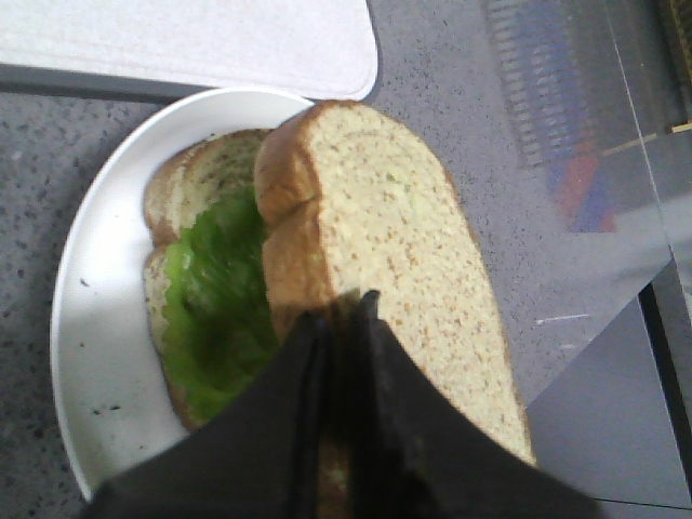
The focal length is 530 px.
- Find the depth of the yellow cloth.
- I can't answer that: there isn't a yellow cloth in the photo.
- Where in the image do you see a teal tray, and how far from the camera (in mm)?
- I don't see a teal tray.
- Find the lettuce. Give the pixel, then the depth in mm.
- (211, 293), 163 mm
